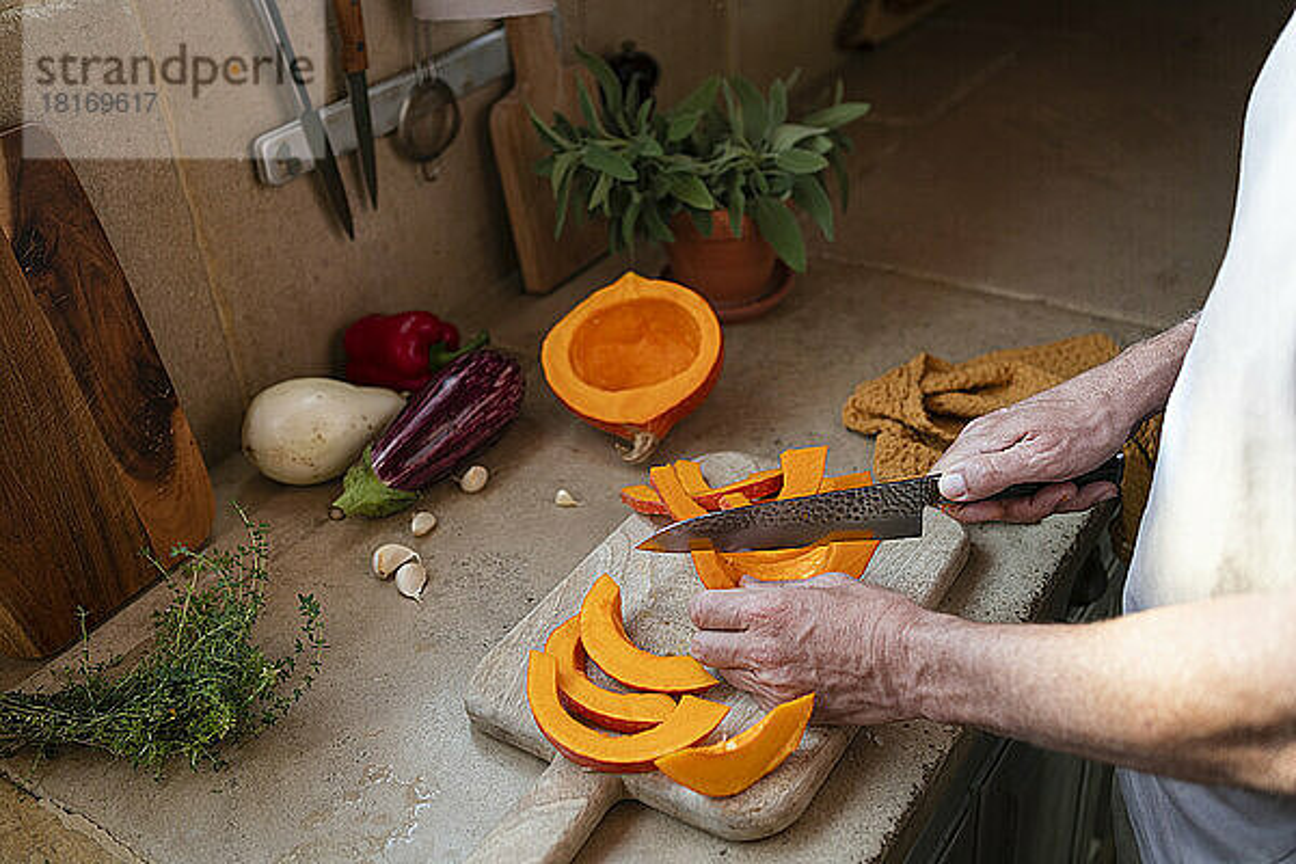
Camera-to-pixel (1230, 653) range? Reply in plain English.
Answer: 1.18 m.
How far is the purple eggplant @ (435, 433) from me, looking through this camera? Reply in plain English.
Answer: It's roughly 1.71 m from the lens.
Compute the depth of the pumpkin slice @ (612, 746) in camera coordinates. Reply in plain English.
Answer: Around 1.37 m.
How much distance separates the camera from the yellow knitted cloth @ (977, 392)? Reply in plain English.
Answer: Maybe 1.78 m.
